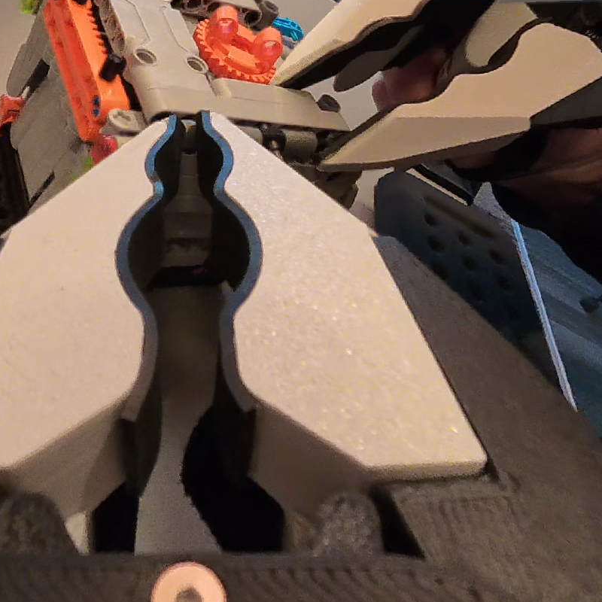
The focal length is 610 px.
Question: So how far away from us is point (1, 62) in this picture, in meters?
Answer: 0.259 meters or so.

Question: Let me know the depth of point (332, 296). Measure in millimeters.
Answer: The camera is 88 millimeters from point (332, 296).

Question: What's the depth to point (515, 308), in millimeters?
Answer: Around 363 millimeters.

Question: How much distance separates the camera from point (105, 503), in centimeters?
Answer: Point (105, 503) sits about 19.0 centimeters away.

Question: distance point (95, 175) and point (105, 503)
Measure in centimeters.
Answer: 12.2 centimeters or so.

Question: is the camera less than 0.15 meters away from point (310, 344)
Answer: Yes.

